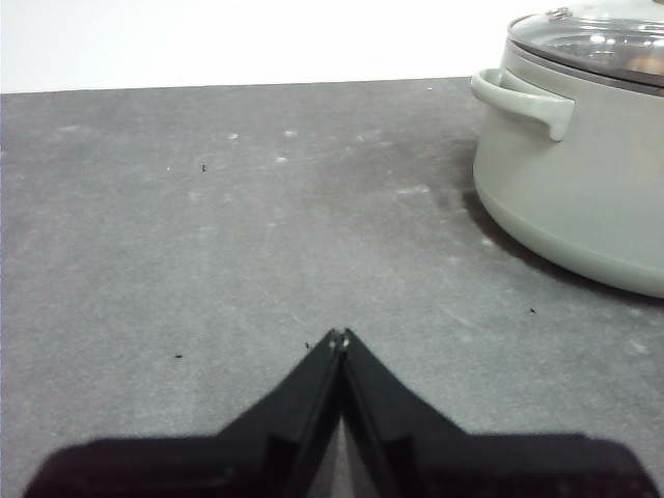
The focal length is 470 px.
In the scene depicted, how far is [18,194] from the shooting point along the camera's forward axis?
16.29 inches

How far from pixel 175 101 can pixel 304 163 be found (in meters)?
0.260

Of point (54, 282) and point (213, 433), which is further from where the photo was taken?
point (54, 282)

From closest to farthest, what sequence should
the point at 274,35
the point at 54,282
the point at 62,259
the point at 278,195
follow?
the point at 54,282 → the point at 62,259 → the point at 278,195 → the point at 274,35

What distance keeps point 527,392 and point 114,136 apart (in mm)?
488

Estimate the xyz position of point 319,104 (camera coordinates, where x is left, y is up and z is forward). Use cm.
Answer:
(2.8, 19.5, 63.2)

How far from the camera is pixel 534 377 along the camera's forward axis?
0.856ft

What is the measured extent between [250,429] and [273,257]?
270 millimetres

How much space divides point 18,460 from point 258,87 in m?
0.581

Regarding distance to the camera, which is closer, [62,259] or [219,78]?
[62,259]

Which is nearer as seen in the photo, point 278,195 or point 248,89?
point 278,195

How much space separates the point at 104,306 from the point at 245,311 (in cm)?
8.9

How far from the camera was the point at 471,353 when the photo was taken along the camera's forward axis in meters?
0.275

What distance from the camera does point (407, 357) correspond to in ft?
0.888

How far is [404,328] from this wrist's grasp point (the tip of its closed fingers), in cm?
16.3

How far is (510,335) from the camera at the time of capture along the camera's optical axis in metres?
0.287

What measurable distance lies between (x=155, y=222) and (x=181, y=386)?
173 mm

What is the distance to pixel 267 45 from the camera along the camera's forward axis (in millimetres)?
683

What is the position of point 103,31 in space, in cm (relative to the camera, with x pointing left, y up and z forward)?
(31.7, 29.3, 63.4)

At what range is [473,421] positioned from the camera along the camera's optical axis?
238 millimetres

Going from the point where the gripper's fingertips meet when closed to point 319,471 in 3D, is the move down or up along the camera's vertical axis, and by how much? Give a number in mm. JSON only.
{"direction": "down", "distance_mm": 19}

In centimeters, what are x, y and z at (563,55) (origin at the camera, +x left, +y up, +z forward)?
(-13.1, 11.4, 27.7)

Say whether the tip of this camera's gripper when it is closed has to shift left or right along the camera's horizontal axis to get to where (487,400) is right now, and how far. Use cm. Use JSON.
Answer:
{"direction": "right", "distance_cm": 7.7}

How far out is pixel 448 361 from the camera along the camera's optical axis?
0.269 m

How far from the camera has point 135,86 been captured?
68.1 centimetres

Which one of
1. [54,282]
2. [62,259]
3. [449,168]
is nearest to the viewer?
[54,282]

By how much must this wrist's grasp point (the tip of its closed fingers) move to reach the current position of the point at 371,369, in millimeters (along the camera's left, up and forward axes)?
(-7, 0, -28)
